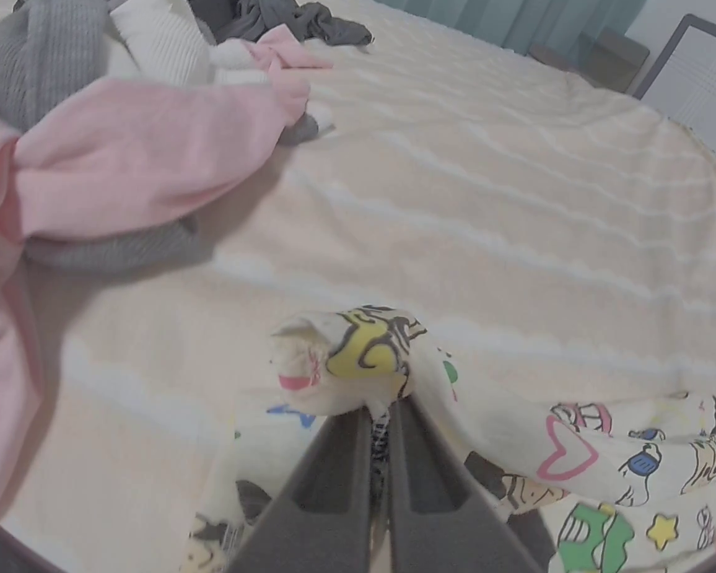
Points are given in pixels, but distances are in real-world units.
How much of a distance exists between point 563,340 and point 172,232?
0.213 meters

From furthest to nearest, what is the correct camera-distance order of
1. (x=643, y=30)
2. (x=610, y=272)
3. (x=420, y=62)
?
1. (x=643, y=30)
2. (x=420, y=62)
3. (x=610, y=272)

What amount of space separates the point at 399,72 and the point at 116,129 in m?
0.384

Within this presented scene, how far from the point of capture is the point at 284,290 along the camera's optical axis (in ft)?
0.506

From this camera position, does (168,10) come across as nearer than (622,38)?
Yes

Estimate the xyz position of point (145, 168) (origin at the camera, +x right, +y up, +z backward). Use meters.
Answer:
(-0.087, 0.044, -0.110)

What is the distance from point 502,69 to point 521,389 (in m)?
0.710

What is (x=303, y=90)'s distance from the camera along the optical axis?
0.233 m

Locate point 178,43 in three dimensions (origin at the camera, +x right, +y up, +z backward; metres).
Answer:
(-0.111, 0.137, -0.139)

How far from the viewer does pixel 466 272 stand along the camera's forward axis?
19.0 cm

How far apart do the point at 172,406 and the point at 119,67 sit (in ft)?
0.524

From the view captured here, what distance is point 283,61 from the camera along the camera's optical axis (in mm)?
288

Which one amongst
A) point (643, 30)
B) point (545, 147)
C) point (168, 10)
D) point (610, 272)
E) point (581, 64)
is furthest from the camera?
point (581, 64)

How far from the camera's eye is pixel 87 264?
4.47 inches

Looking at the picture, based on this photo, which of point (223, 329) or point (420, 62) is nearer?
point (223, 329)

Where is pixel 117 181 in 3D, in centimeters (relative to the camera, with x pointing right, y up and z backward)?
(-9.5, 3.7, -10.3)

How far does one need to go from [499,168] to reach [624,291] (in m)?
0.163

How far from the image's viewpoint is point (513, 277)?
7.89 inches

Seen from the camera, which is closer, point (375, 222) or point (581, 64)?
point (375, 222)

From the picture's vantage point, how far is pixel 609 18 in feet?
2.620

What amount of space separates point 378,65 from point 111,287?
406 mm

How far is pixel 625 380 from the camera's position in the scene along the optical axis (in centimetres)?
15.7

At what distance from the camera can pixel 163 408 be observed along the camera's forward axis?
0.115m
